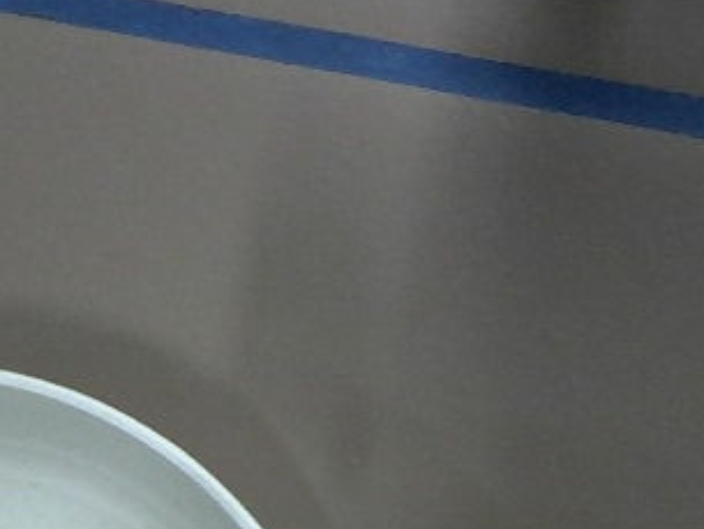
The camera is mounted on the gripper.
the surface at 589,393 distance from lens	0.252 meters.
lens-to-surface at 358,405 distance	0.259 meters.
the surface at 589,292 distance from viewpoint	0.253 meters.
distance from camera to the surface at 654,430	0.249 meters.
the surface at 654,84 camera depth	0.254 meters.
